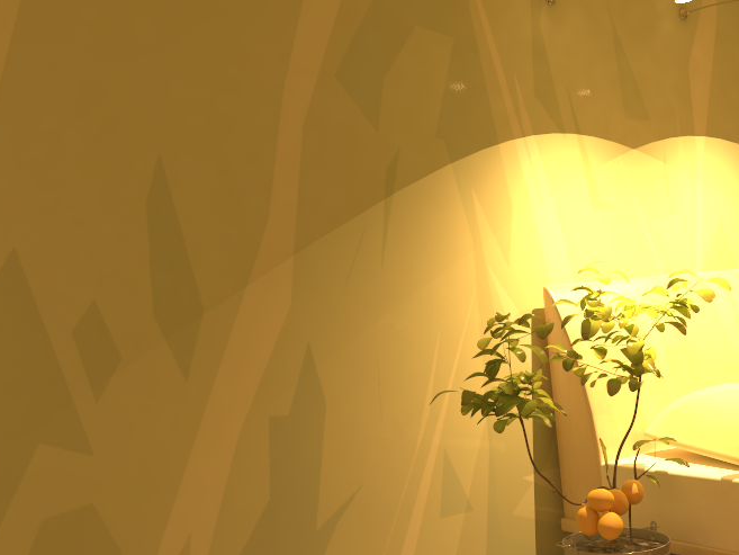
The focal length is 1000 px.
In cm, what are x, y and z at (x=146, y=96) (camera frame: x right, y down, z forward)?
(-54, -44, 241)

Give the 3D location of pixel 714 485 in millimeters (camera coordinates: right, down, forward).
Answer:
(853, 514, 2502)

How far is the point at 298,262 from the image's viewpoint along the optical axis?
2.60m

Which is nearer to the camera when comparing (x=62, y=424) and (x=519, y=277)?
(x=62, y=424)

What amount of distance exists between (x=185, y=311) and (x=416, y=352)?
693 mm

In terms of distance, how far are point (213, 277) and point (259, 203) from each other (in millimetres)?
233

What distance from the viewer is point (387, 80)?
2797 mm

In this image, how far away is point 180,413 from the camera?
241cm

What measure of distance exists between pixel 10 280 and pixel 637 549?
1597 millimetres

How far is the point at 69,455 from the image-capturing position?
2.26 metres

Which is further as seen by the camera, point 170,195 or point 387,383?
point 387,383

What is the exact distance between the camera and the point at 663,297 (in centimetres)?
319

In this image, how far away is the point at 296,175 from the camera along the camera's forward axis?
262 cm

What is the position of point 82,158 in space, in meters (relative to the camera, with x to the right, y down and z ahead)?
(-0.67, -0.28, 2.32)

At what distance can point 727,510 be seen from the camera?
97.5 inches

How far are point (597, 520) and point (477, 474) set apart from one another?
1.70ft

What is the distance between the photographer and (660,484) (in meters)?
2.65

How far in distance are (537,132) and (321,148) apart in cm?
78

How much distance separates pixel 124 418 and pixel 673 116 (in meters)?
2.13

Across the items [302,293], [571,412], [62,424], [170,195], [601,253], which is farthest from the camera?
[601,253]

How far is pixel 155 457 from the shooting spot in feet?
7.76

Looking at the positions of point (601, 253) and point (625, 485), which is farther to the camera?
point (601, 253)

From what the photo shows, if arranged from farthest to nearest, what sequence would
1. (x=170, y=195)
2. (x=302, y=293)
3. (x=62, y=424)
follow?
(x=302, y=293), (x=170, y=195), (x=62, y=424)
